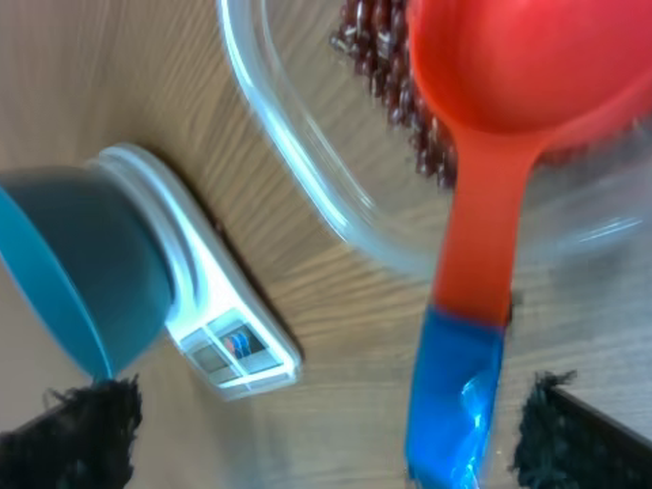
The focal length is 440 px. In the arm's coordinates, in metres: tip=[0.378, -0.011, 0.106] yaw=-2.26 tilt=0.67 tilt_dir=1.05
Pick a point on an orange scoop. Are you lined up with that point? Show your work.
Orange scoop: at (542, 72)
Going straight down, the gripper lands at: (413, 321)
Gap right in the image: about 0.009 m
Gap up in the image: about 0.059 m
Image right, in the arm's axes = (cos(yaw), sin(yaw)) = (cos(-2.26), sin(-2.26)) = (-0.636, -0.772)
Image up, in the arm's axes = (-sin(yaw), cos(yaw)) = (0.772, -0.636)
Move = gap right * image right + gap up * image up = 0.009 * (-0.636, -0.772) + 0.059 * (0.772, -0.636) = (0.040, -0.044) m
New position = tip + move = (0.378, -0.011) + (0.040, -0.044) = (0.418, -0.055) m
Length of the move = sqrt(0.040^2 + (-0.044)^2) = 0.059 m
Lined up (within 0.02 m)? 0.059 >= 0.02, so no
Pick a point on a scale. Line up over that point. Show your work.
Scale: at (227, 334)
Going straight down, the gripper lands at: (413, 321)
Gap right in the image: about -0.186 m
Gap up in the image: about -0.158 m
Image right, in the arm's axes = (cos(yaw), sin(yaw)) = (cos(-2.26), sin(-2.26)) = (-0.636, -0.772)
Image up, in the arm's axes = (-sin(yaw), cos(yaw)) = (0.772, -0.636)
Move = gap right * image right + gap up * image up = -0.186 * (-0.636, -0.772) + (-0.158) * (0.772, -0.636) = (-0.004, 0.244) m
New position = tip + move = (0.378, -0.011) + (-0.004, 0.244) = (0.374, 0.233) m
Length of the move = sqrt((-0.004)^2 + 0.244^2) = 0.244 m
Lined up to begin with (within 0.02 m)? 0.244 >= 0.02, so no
